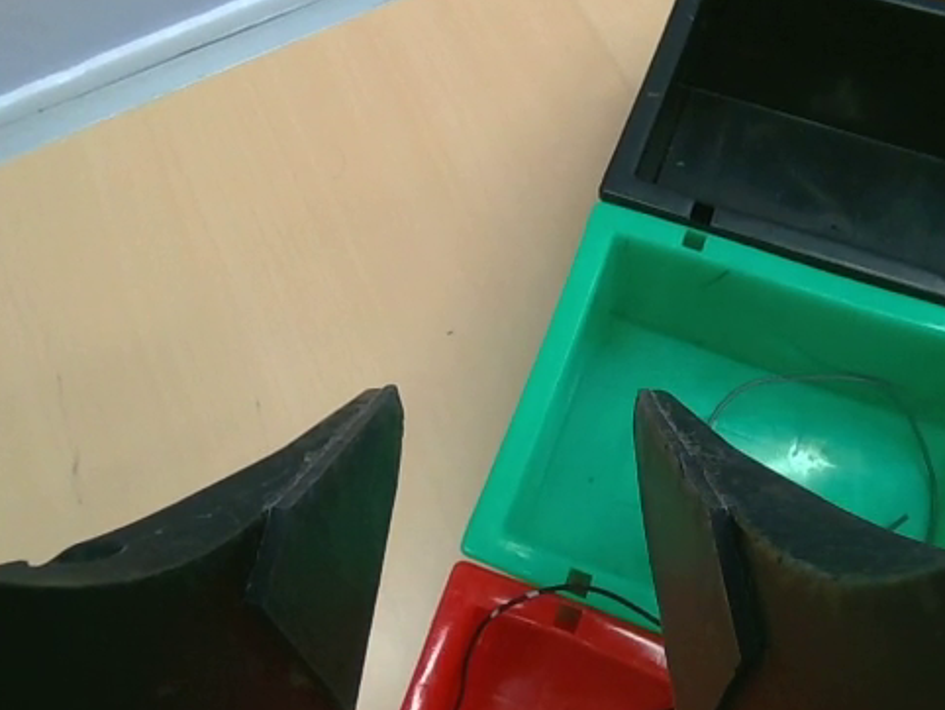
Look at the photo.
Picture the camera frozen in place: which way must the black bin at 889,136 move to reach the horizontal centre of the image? left
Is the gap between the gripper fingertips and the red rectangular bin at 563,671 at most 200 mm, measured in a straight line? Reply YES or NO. YES
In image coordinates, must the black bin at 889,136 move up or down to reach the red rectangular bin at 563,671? down
